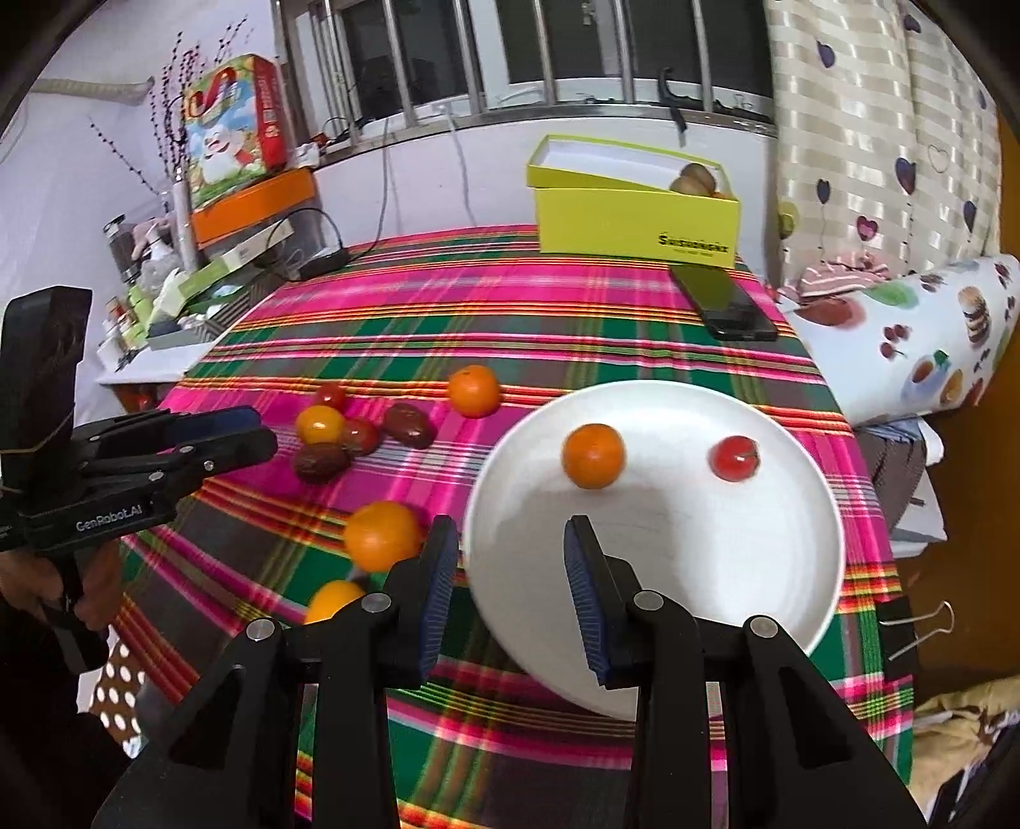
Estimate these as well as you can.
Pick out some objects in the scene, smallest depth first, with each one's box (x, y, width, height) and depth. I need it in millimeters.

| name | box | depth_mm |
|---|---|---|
| orange fruit | [304, 580, 61, 44] | 157 |
| white round plate | [463, 381, 381, 339] | 164 |
| orange fruit | [344, 501, 79, 72] | 178 |
| red cherry tomato | [708, 436, 52, 46] | 189 |
| orange fruit | [561, 423, 65, 66] | 195 |
| brown date | [292, 443, 60, 42] | 236 |
| brown date | [340, 418, 41, 39] | 248 |
| brown date | [382, 402, 54, 47] | 252 |
| orange fruit | [295, 404, 49, 40] | 253 |
| orange fruit | [447, 365, 55, 53] | 254 |
| red cherry tomato | [316, 383, 30, 29] | 286 |
| black smartphone | [669, 264, 109, 77] | 332 |
| yellow-green cardboard box | [527, 135, 213, 133] | 422 |
| orange box | [192, 168, 124, 79] | 556 |

